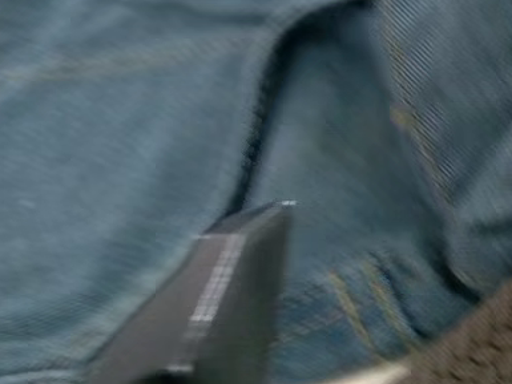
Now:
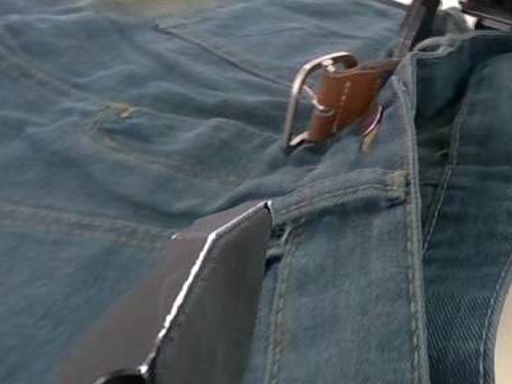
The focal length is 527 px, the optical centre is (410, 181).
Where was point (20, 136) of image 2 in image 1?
[116, 3]
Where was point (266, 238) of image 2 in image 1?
on the gripper
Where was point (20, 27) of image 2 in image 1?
out of view
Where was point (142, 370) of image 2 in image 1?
on the gripper
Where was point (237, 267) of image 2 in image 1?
on the gripper
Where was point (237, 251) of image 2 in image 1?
on the gripper
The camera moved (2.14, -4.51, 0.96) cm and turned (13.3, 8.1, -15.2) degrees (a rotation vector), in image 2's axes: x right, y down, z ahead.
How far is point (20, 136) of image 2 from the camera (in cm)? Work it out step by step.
Same point in image 1: (116, 3)
Lens distortion: small
Without the rotation = (116, 3) rotated by (-13.3, -8.1, 15.2) degrees = (79, 41)
Shift in y = 41 − 136 = -95 px
Pixels from centre = 41 − 181 = -140 px
Depth = (focal length × move down − pixels from centre × move ahead) ÷ shift = (527 × (-4.51) − (-140) × 0.96) ÷ (-95) = (-2376.77 − (-134.4)) ÷ (-95) = -2242.37 ÷ (-95) = 23.6 cm
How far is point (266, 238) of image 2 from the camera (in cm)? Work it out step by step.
Same point in image 1: it moves with the camera, so can't triangulate
Depth ≈ 9.8 cm
